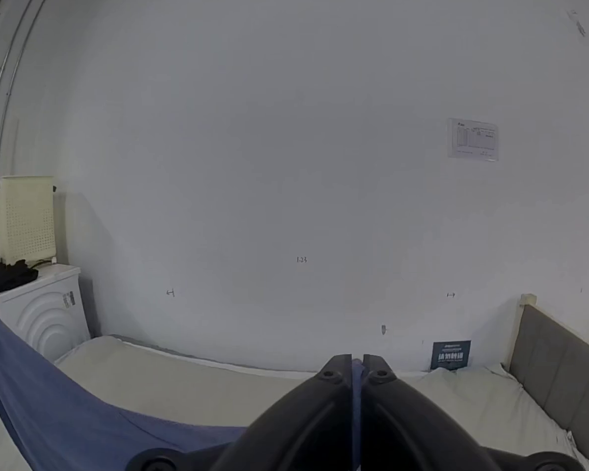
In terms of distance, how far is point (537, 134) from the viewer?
0.82 m

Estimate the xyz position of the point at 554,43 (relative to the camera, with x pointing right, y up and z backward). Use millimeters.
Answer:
(1140, 952, -705)

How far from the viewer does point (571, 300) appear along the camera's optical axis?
84.6 cm

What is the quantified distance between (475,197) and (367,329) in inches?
27.37

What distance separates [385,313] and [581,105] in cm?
137.5

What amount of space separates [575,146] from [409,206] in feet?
2.89

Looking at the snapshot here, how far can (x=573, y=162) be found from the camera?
2.569 feet

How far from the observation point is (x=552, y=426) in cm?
46.4

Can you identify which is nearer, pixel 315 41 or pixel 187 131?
pixel 315 41

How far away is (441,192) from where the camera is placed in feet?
3.15

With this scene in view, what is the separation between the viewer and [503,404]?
661 mm

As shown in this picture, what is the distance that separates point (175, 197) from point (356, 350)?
1.04m

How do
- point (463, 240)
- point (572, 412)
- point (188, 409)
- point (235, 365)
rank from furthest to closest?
point (235, 365)
point (463, 240)
point (188, 409)
point (572, 412)

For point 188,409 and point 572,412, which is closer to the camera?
point 572,412

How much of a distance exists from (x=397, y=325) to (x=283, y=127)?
92.2 cm

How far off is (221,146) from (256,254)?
475mm

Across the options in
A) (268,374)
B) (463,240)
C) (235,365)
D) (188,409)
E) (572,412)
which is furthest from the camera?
(235,365)

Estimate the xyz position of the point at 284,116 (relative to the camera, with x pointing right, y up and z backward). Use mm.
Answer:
(-55, 472, -1066)

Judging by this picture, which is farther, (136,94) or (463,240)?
(136,94)

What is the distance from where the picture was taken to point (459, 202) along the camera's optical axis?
3.105ft

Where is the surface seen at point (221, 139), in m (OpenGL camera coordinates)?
(-0.323, 0.399, -1.140)

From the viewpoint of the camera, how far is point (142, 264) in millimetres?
1309

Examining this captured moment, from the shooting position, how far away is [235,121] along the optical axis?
3.664ft
